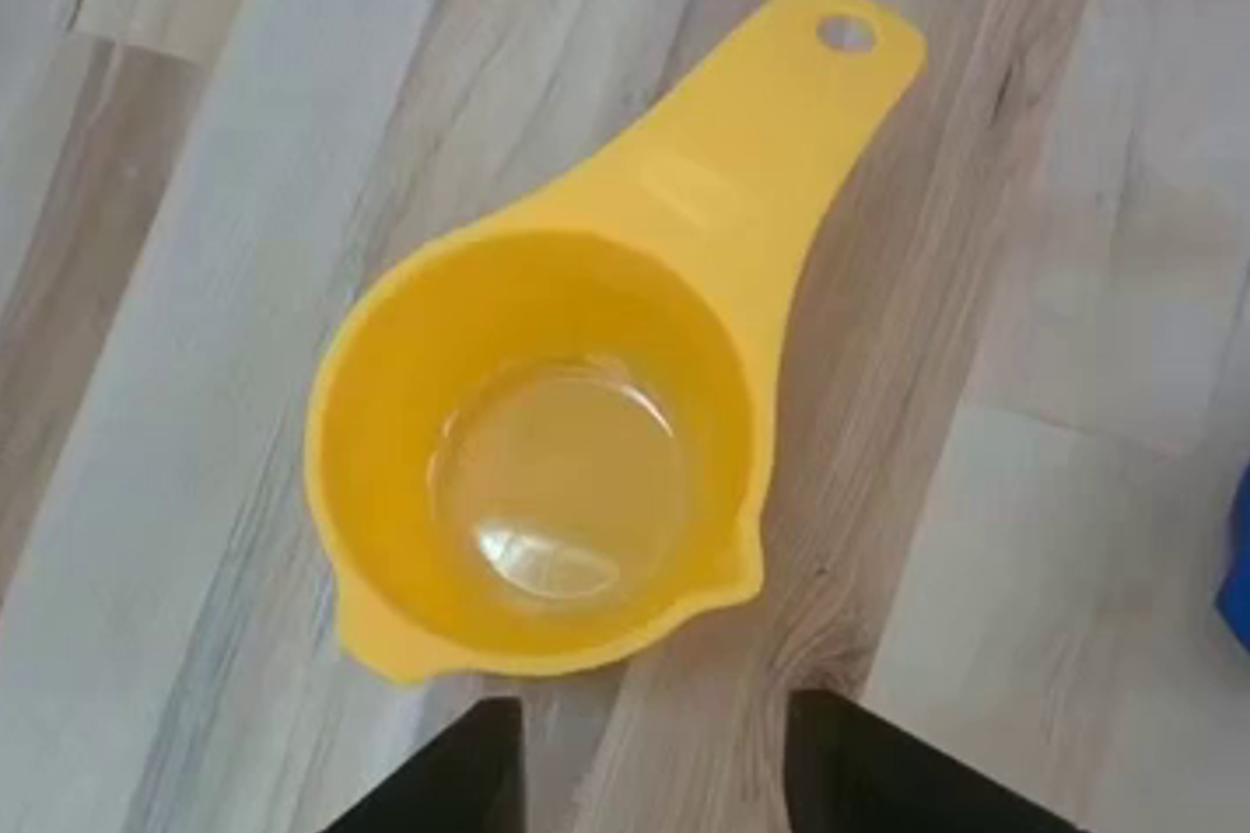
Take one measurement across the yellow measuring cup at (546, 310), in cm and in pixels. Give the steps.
Physical size ≈ 6.5 cm
Edge pixels: (400, 265), (774, 381)
Size in pixels = √((774 − 400)² + (381 − 265)²) = 392 px
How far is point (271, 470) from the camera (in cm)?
24.0
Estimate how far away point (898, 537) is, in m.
0.219
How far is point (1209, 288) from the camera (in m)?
0.217
